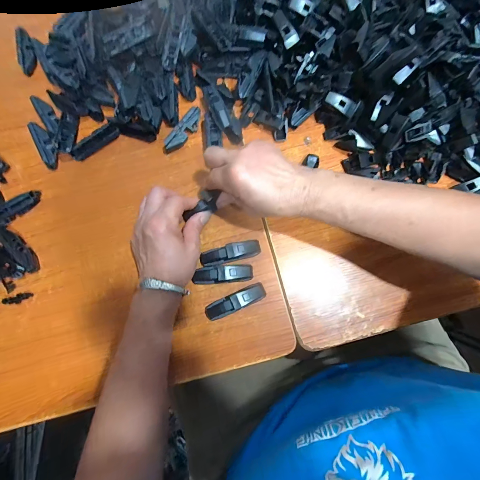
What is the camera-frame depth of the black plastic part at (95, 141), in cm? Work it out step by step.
Edge pixels: (72, 157), (117, 126)
Actual size across the line of sight ≈ 7.8 cm
Size in the image = √((117 - 72)² + (157 - 126)²) = 55 px
Focal length ≈ 280 px
Depth = focal length · actual size / size in the image = 280 · 7.8 / 55 = 39.7 cm
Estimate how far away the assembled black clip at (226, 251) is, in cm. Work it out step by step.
Edge pixels: (200, 259), (260, 245)
Actual size across the line of sight ≈ 7.7 cm
Size in the image = √((260 - 200)² + (259 - 245)²) = 62 px
Depth = focal length · actual size / size in the image = 280 · 7.7 / 62 = 34.8 cm
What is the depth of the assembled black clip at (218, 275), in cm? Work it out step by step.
Edge pixels: (193, 276), (252, 271)
Actual size across the line of sight ≈ 7.4 cm
Size in the image = √((252 - 193)² + (276 - 271)²) = 59 px
Depth = focal length · actual size / size in the image = 280 · 7.4 / 59 = 35.1 cm
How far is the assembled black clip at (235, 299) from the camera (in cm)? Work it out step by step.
Edge pixels: (205, 315), (264, 289)
Actual size across the line of sight ≈ 7.8 cm
Size in the image = √((264 - 205)² + (315 - 289)²) = 64 px
Depth = focal length · actual size / size in the image = 280 · 7.8 / 64 = 34.1 cm
